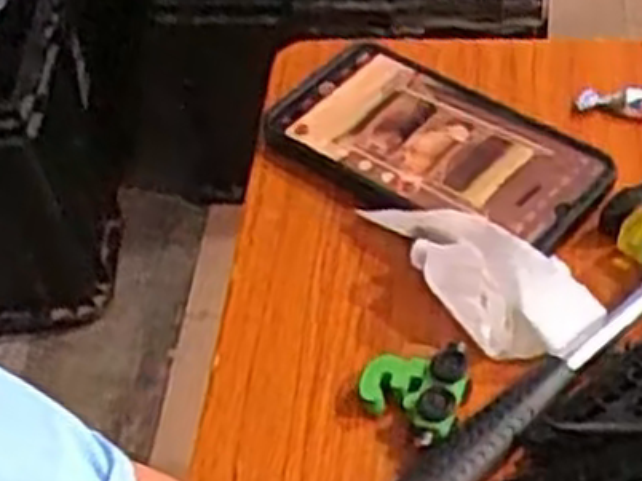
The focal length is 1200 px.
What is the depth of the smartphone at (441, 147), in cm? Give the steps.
Edge pixels: (295, 87), (582, 226)
True span across the line of sight ≈ 14.9 cm
Apparent span = √((582 − 295)² + (226 − 87)²) = 319 px
Distance from the camera = focal length × true span / apparent span = 1200 × 14.9 / 319 = 56.1 cm
